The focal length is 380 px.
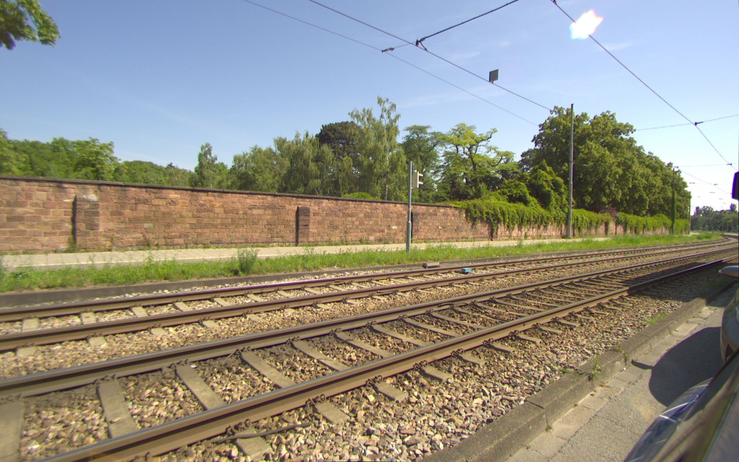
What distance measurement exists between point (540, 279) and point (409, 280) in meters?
3.55

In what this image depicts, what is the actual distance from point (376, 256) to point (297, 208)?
5.64 meters

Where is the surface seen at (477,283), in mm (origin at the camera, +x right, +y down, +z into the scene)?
(2785, 1340, 9423)

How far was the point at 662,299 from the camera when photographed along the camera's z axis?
7921 mm

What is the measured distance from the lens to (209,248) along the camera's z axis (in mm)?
13302

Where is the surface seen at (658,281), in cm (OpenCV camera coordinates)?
(776, 139, 1008)

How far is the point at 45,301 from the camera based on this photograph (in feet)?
20.3

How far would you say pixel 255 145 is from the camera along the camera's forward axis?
63.3 meters

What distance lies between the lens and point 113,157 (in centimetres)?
6370

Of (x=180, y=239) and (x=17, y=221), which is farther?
(x=180, y=239)

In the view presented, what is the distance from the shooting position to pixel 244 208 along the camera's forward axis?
47.2 ft

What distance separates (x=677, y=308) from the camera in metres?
7.00

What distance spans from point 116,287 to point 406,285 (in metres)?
5.51

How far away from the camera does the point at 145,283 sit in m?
7.08

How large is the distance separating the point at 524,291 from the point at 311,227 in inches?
390

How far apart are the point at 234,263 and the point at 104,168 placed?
6118cm

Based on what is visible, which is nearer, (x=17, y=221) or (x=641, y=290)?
(x=641, y=290)

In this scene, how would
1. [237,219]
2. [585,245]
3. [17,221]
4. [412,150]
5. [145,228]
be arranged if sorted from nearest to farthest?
1. [17,221]
2. [145,228]
3. [237,219]
4. [585,245]
5. [412,150]

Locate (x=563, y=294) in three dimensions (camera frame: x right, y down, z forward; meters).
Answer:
(4.34, 1.42, 8.34)

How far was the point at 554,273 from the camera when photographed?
11.6 metres

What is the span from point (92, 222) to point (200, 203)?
3180 millimetres

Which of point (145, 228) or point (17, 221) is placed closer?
point (17, 221)

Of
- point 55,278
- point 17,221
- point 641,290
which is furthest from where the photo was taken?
point 17,221
